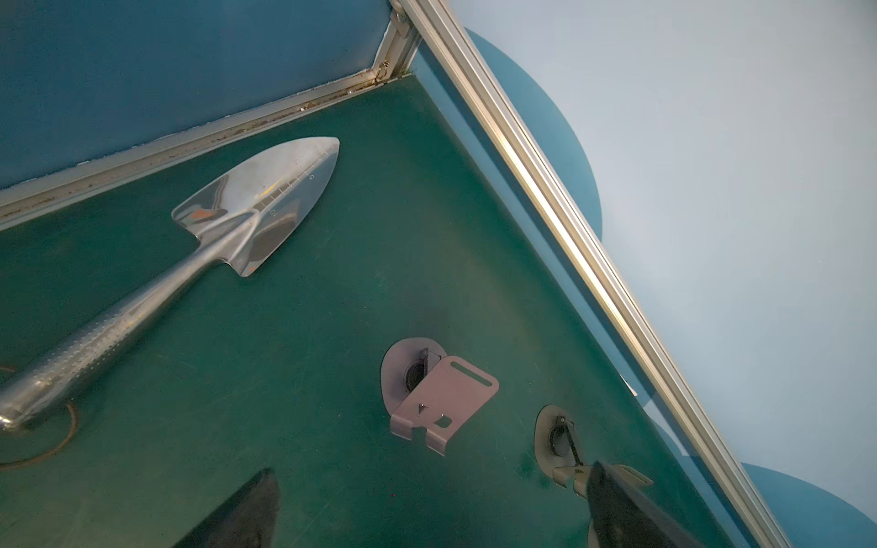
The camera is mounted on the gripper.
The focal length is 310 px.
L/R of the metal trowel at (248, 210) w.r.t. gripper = Left.
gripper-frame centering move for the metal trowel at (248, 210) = Left 144 mm; up 40 mm.
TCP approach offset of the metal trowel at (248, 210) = 192 mm.
